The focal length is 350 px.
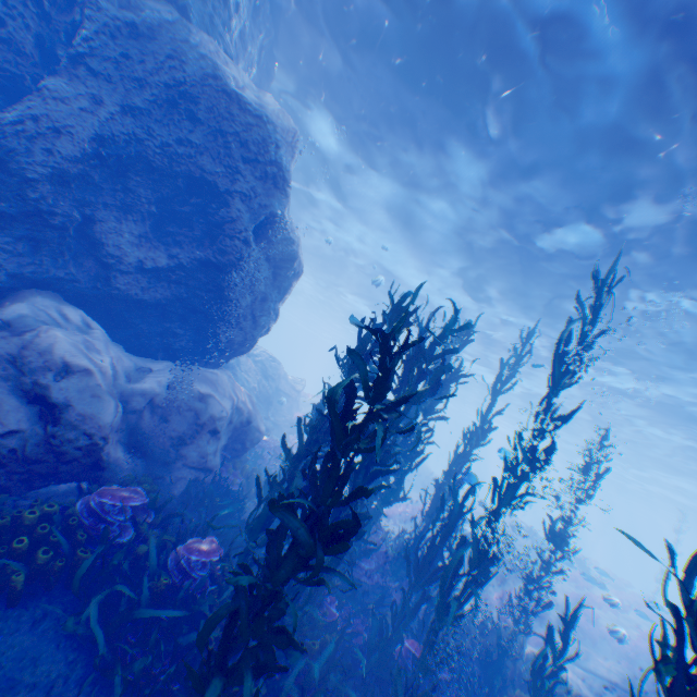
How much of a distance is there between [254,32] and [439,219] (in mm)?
8721

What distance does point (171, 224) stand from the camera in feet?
27.9

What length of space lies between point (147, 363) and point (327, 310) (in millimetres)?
38975

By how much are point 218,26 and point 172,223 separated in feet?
15.5

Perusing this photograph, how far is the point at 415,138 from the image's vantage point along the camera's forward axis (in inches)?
442

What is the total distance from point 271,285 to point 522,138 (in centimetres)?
786

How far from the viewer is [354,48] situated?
9477mm

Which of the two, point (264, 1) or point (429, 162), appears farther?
point (429, 162)

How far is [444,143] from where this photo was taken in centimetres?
1076

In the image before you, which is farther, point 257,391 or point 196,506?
point 257,391

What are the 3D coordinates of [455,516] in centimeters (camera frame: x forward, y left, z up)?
(651, -200, -314)

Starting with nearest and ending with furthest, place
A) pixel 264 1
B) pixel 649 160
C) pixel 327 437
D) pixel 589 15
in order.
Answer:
pixel 327 437
pixel 589 15
pixel 649 160
pixel 264 1

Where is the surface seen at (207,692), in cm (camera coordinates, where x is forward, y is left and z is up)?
(338, 137, -334)

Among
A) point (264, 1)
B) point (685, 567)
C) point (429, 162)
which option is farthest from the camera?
point (429, 162)

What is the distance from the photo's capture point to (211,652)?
362 centimetres

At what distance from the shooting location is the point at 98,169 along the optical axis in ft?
23.1

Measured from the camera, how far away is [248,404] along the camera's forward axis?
9.88 meters

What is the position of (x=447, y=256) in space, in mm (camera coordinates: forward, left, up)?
(16938, -4790, 4473)

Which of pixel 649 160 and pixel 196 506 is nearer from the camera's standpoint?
pixel 196 506

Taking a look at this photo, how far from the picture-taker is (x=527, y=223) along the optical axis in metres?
12.0

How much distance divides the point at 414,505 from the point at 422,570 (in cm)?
1600

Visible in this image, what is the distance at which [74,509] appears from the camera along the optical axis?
18.2 feet

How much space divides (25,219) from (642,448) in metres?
38.0
